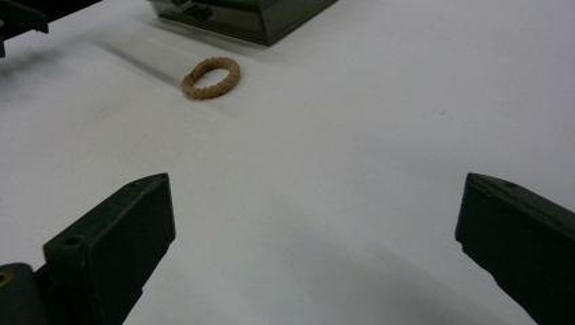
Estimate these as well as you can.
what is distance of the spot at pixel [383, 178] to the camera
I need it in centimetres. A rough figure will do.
Roughly 16 centimetres.
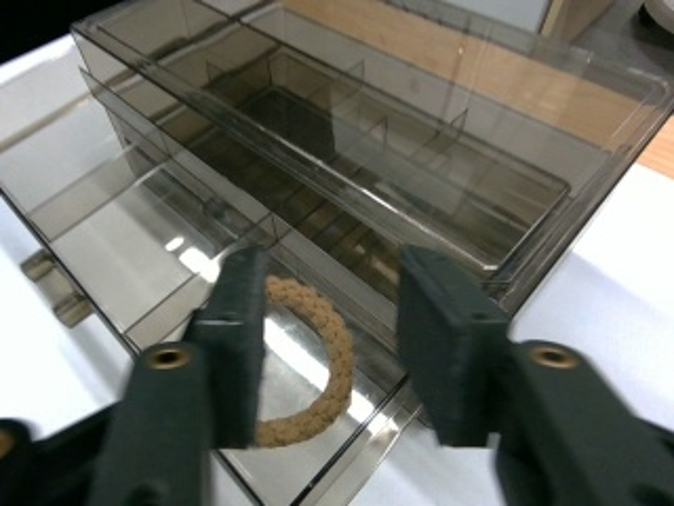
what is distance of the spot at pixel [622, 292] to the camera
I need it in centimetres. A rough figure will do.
Roughly 25 centimetres.
